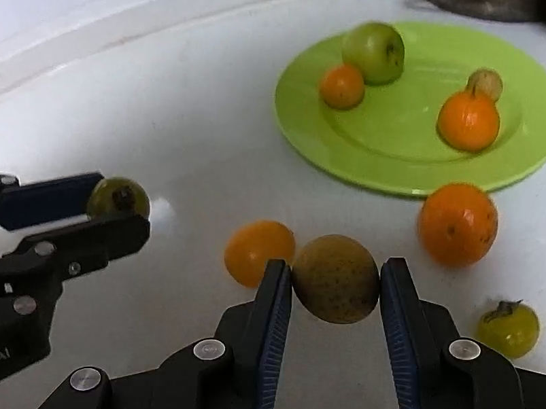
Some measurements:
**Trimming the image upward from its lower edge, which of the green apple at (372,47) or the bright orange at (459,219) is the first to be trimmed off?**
the bright orange

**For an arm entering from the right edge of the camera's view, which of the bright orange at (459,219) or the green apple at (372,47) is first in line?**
the bright orange

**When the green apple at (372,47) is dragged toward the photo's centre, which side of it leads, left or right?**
left

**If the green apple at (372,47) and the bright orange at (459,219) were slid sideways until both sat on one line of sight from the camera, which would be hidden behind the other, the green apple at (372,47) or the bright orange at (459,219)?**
the green apple

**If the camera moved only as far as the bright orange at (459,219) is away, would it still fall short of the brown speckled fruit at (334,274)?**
no

